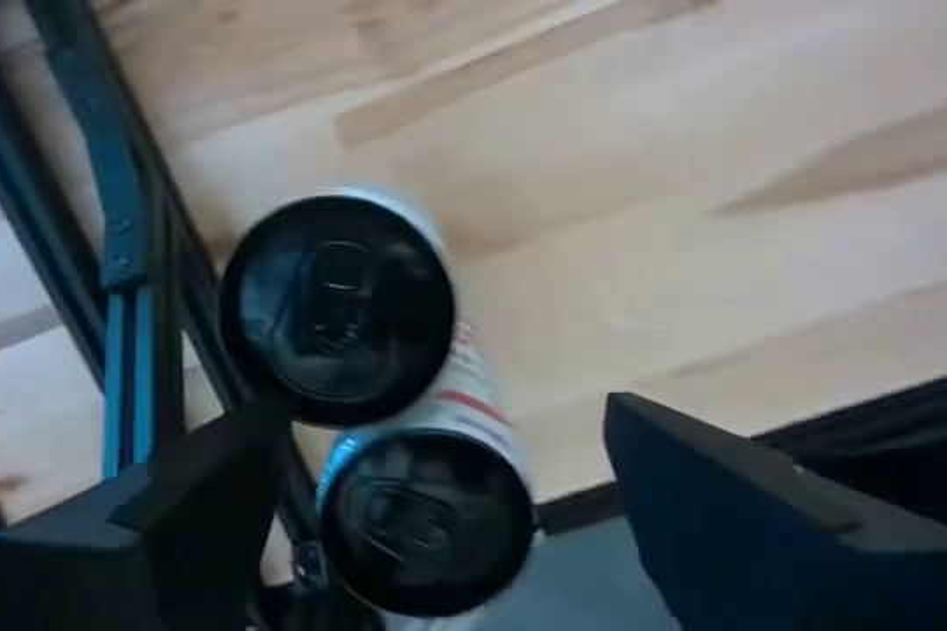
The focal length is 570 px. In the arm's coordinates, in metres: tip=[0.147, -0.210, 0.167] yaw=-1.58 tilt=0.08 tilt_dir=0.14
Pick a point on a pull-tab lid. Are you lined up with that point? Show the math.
Pull-tab lid: at (335, 295)
Spot straight below the gripper: (448, 372)
Gap right in the picture ≈ -0.026 m
Gap up in the picture ≈ 0.018 m
Picture right, in the arm's axes = (cos(yaw), sin(yaw)) = (cos(-1.58), sin(-1.58)) = (-0.009, -1.000)
Picture up, in the arm's axes = (-sin(yaw), cos(yaw)) = (1.000, -0.009)
Move = gap right × picture right + gap up × picture up = -0.026 × (-0.009, -1.000) + 0.018 × (1.000, -0.009) = (0.018, 0.026) m
Target = tip + move = (0.147, -0.210) + (0.018, 0.026) = (0.165, -0.184) m
Distance to move = √(0.018² + 0.026²) = 0.032 m
Lined up (within 0.02 m)? 0.032 ≥ 0.02, so no
